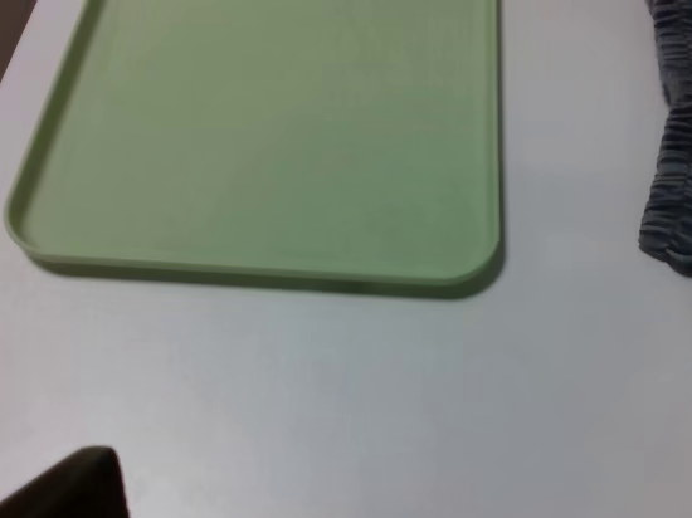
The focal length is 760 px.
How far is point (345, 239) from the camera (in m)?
0.415
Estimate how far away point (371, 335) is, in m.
0.390
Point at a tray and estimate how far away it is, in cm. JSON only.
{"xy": [266, 140], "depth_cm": 44.7}
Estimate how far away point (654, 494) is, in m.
0.356
